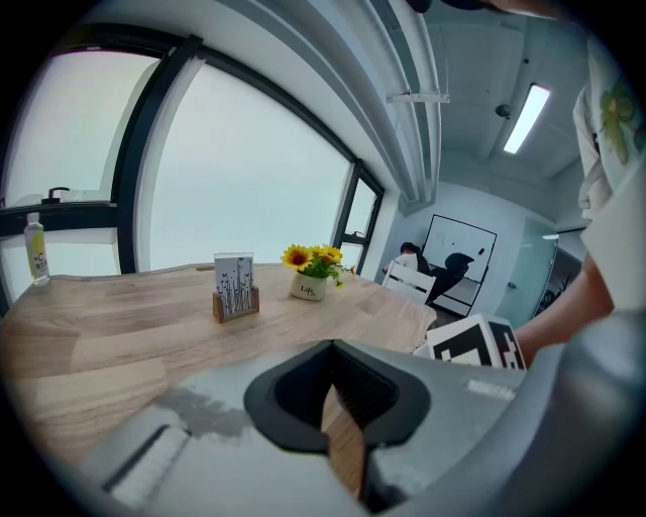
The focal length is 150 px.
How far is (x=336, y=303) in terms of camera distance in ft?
1.62

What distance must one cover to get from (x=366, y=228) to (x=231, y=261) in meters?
2.09

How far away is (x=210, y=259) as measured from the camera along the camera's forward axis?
2.541ft

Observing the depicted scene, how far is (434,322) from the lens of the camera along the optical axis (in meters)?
0.51

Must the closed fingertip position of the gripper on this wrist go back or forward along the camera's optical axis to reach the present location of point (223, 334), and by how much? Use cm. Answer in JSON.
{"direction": "forward", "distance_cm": 13.8}

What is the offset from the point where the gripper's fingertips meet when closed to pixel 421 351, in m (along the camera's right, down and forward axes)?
(0.089, 0.039, 0.014)

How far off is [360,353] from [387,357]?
16 mm

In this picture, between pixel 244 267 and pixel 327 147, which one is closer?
pixel 244 267

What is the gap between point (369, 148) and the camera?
1137 millimetres

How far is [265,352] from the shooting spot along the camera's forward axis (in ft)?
0.80

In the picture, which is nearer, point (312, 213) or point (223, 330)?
point (223, 330)

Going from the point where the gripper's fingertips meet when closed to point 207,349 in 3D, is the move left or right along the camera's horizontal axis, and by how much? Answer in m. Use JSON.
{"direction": "left", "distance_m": 0.212}

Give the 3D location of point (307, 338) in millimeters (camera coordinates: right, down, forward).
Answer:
(-39, 173, 309)

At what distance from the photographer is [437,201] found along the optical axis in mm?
2230

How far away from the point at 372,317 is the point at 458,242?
8.217ft

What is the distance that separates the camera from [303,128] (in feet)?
2.95

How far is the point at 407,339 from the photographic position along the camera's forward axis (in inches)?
14.56

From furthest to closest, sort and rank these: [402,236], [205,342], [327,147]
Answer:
[402,236], [327,147], [205,342]

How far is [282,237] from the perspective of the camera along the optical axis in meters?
1.12

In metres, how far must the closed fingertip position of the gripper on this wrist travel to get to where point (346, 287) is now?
0.56

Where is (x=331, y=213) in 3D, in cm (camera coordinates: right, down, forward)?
(6.5, -46.2, 147.4)

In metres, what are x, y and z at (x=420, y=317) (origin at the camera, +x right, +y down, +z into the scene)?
(0.374, 0.227, 0.520)

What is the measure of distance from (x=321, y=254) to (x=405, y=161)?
174.3 cm

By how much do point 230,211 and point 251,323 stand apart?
2.437 ft

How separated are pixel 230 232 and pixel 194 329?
73.4 centimetres

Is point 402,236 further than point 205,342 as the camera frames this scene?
Yes

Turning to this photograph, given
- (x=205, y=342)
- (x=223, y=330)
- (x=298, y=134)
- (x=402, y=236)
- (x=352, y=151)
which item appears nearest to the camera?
(x=205, y=342)
